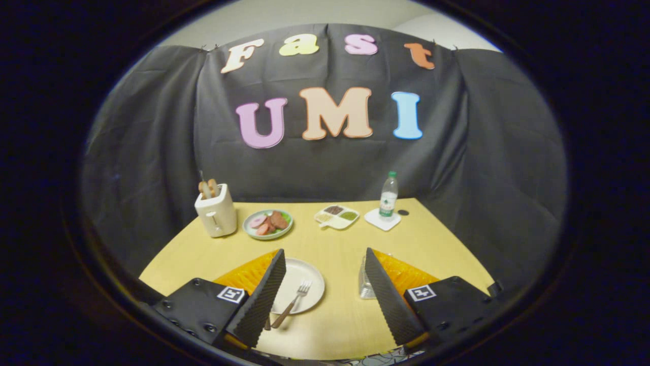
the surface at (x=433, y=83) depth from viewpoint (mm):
596
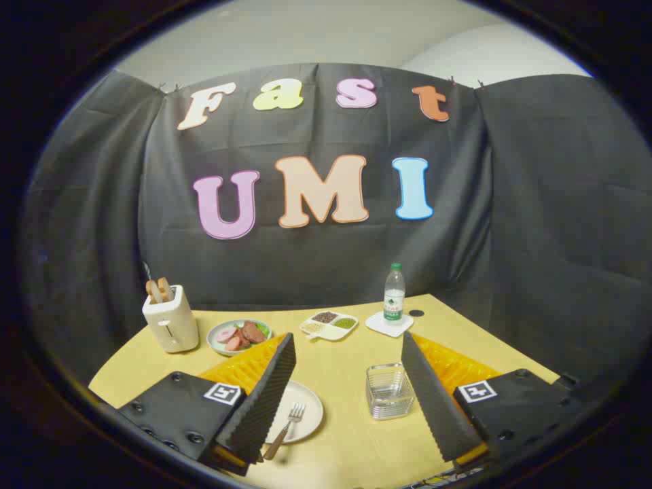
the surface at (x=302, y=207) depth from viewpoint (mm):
827
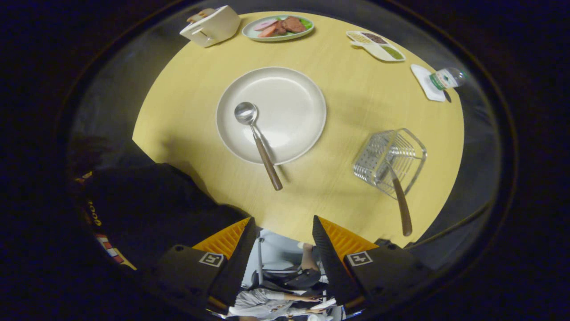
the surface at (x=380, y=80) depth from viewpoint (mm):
232
